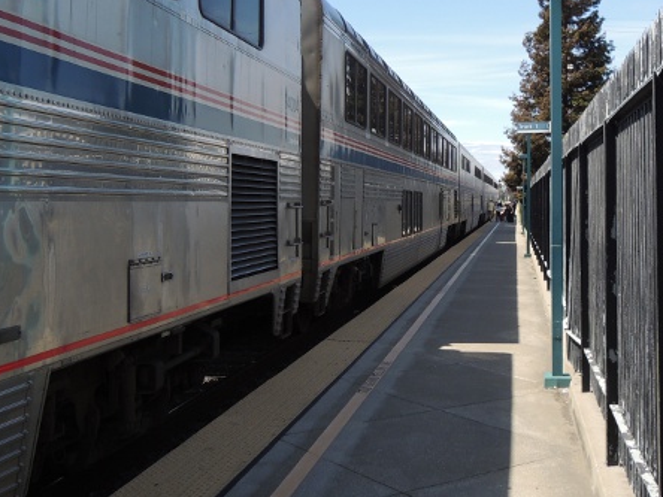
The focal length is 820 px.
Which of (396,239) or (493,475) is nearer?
(493,475)

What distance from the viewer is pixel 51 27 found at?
149 inches

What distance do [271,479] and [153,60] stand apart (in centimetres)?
249

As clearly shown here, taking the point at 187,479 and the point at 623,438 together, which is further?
the point at 187,479

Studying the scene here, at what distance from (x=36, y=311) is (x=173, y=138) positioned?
1627 mm

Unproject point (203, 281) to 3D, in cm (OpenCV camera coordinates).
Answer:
(-81, 20, 548)

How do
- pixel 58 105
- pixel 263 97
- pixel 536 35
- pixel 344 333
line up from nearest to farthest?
pixel 58 105 → pixel 263 97 → pixel 344 333 → pixel 536 35

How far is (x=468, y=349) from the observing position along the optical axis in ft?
27.8

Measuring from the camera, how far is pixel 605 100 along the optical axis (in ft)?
15.4

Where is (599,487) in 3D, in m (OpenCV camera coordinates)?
(1.41, 1.26, 4.31)

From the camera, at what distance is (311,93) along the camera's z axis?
8.11 m

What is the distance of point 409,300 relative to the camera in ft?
40.2

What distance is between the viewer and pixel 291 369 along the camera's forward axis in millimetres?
7749

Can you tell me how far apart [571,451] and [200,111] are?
325cm

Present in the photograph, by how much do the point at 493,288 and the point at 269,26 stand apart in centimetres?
826

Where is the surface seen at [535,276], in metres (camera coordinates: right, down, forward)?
(4.09, 0.57, 16.26)

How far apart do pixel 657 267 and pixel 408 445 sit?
2.75 meters

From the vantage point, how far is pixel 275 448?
5.43m

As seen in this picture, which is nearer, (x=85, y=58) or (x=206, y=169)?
(x=85, y=58)

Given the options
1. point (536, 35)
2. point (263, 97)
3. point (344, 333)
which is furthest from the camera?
point (536, 35)

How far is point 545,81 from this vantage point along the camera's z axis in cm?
4086

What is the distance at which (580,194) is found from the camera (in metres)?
6.61

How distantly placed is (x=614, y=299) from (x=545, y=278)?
9.62m
